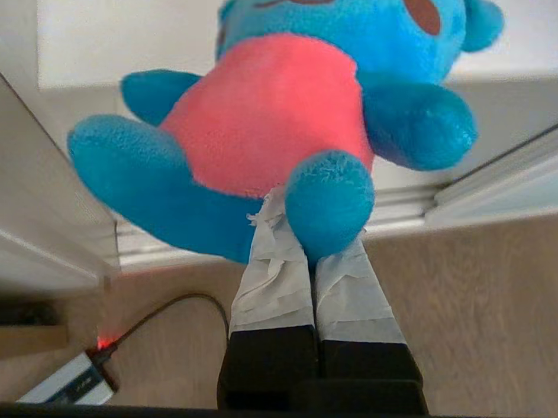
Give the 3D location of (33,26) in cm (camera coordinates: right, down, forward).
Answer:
(-23.5, -17.4, 36.1)

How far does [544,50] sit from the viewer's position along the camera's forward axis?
0.499 metres

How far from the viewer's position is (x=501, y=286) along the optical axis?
3.341 feet

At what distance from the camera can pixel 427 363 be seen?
90.8cm

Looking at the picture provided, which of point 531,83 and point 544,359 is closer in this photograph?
point 531,83

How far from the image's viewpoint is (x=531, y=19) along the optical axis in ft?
1.687

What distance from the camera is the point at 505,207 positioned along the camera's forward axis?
2.885 feet

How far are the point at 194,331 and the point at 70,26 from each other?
61.9 cm

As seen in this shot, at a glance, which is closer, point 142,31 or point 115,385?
point 142,31

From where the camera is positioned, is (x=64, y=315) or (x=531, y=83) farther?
(x=64, y=315)

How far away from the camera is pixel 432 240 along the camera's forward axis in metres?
1.011

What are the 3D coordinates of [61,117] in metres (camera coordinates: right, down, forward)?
(-0.234, -0.098, 0.406)

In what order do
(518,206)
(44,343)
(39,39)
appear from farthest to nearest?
(518,206)
(44,343)
(39,39)

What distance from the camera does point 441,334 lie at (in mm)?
940

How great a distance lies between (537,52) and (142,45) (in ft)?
1.554

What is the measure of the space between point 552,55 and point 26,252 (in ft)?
2.227

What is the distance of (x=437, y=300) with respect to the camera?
0.966 meters

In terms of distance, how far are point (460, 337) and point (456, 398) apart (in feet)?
0.454

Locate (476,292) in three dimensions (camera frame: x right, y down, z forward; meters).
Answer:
(0.499, 0.213, 0.995)

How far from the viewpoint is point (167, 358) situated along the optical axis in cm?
78.6

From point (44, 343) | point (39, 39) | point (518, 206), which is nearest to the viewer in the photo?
point (39, 39)

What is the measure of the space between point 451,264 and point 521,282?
0.680 feet

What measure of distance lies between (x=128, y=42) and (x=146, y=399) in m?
0.675
